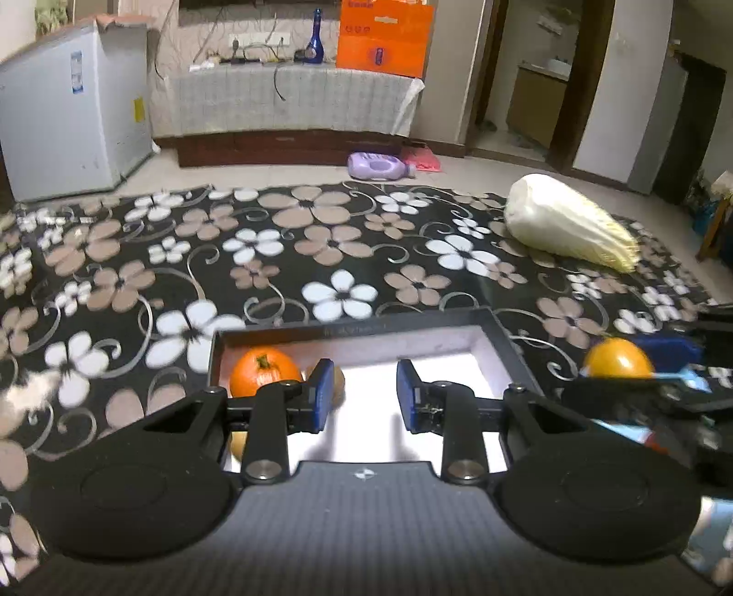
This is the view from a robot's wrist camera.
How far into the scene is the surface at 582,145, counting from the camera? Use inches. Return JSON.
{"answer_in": 84.7}
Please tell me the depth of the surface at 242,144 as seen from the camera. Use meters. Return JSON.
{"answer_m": 1.514}
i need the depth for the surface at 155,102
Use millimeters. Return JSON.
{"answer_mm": 1532}
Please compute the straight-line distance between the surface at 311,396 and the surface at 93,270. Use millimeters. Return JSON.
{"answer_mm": 301}
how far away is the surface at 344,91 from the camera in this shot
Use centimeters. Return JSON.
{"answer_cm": 140.2}
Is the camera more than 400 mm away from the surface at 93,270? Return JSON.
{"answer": false}
